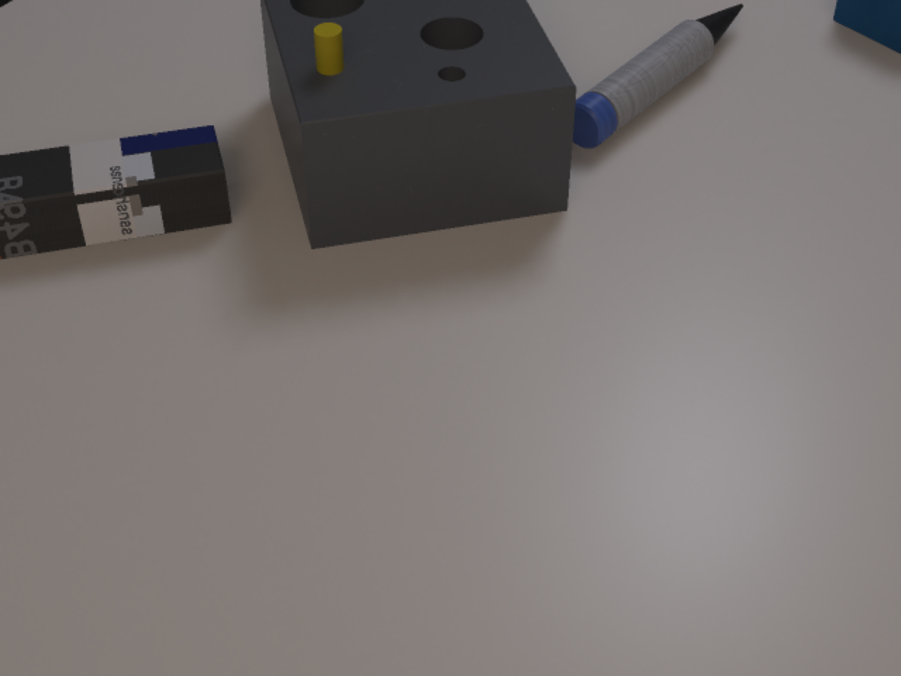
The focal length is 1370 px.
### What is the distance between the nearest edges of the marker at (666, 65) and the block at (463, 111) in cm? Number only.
1

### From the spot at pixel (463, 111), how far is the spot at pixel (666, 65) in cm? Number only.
10

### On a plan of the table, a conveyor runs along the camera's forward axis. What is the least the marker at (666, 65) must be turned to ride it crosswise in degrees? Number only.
51

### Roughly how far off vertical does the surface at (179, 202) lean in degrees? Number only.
0

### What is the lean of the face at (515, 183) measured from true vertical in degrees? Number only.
0

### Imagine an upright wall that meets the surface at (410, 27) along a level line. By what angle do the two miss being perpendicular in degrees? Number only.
0

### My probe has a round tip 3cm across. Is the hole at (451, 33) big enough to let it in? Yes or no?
No.

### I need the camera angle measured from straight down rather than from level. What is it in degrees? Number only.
47

